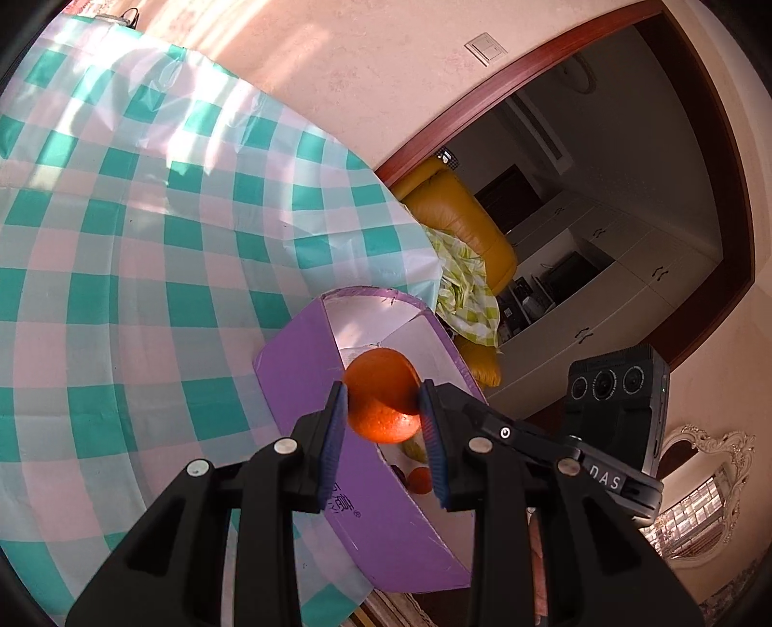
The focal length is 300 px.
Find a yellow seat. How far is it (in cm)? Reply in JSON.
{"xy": [430, 190], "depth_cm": 139.0}
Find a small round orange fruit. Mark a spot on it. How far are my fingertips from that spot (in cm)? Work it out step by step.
Where the fingertips would meet: pixel (384, 395), depth ≈ 13.1 cm
Small round orange fruit: pixel (381, 382), depth ≈ 12.5 cm
Ahead = object depth - fingertip depth = 12.5 - 13.1 = -0.6 cm
Right of the fingertips ≈ -0.1 cm
Down from the fingertips ≈ -0.7 cm
Straight-line distance = sqrt(ahead^2 + right^2 + down^2) = sqrt((-0.6)^2 + (-0.1)^2 + (-0.7)^2) = 0.9 cm
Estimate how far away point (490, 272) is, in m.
1.532
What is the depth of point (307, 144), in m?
0.488
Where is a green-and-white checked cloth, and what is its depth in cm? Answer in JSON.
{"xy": [467, 306], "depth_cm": 131.7}
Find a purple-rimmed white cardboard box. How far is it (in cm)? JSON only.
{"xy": [406, 545], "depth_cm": 19.0}
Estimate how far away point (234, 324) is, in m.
0.305
